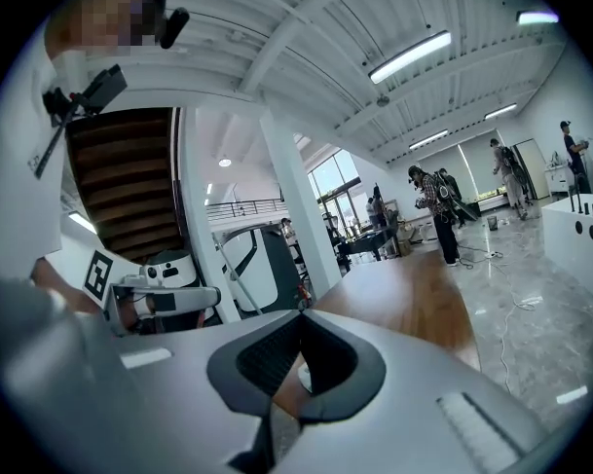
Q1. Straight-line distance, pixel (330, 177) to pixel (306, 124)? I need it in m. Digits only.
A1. 5.55

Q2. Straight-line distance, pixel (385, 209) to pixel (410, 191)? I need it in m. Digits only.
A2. 3.03

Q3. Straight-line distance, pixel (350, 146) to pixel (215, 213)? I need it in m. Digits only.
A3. 6.15

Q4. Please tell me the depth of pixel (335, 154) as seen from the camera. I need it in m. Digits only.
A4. 6.45

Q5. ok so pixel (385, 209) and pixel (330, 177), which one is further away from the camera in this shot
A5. pixel (330, 177)

